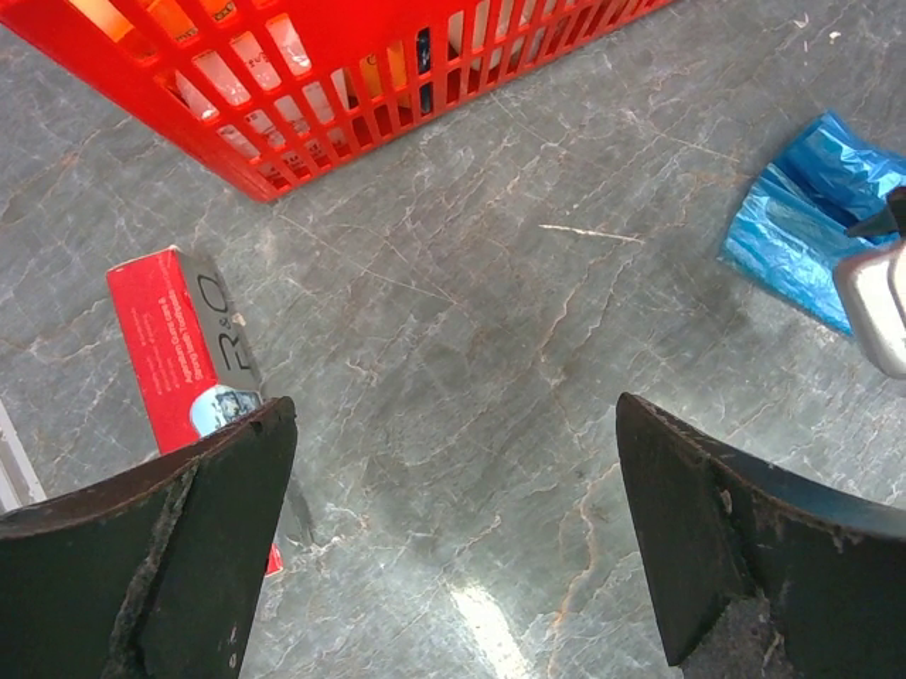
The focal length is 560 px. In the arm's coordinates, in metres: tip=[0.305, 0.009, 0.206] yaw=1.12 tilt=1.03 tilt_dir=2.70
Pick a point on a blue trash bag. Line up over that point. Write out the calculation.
Blue trash bag: at (828, 183)
Spot straight below the gripper: (464, 426)
Gap right in the picture ≈ 0.234 m
Gap up in the picture ≈ 0.151 m
Picture right, in the arm's axes = (cos(yaw), sin(yaw)) = (cos(1.12), sin(1.12)) = (0.436, 0.900)
Picture up, in the arm's axes = (-sin(yaw), cos(yaw)) = (-0.900, 0.436)
Move = gap right × picture right + gap up × picture up = 0.234 × (0.436, 0.900) + 0.151 × (-0.900, 0.436) = (-0.034, 0.276) m
Goal = tip + move = (0.305, 0.009) + (-0.034, 0.276) = (0.271, 0.285) m
Distance to move = √((-0.034)² + 0.276²) = 0.278 m
Lined up before moving (within 0.02 m)? 0.278 ≥ 0.02, so no
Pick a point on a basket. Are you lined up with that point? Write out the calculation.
Basket: at (275, 91)
Spot straight below the gripper: (464, 426)
Gap right in the picture ≈ -0.082 m
Gap up in the picture ≈ 0.146 m
Picture right, in the arm's axes = (cos(yaw), sin(yaw)) = (cos(1.12), sin(1.12)) = (0.436, 0.900)
Picture up, in the arm's axes = (-sin(yaw), cos(yaw)) = (-0.900, 0.436)
Move = gap right × picture right + gap up × picture up = -0.082 × (0.436, 0.900) + 0.146 × (-0.900, 0.436) = (-0.167, -0.010) m
Goal = tip + move = (0.305, 0.009) + (-0.167, -0.010) = (0.138, -0.001) m
Distance to move = √((-0.167)² + (-0.010)²) = 0.167 m
Lined up (within 0.02 m)? 0.167 ≥ 0.02, so no
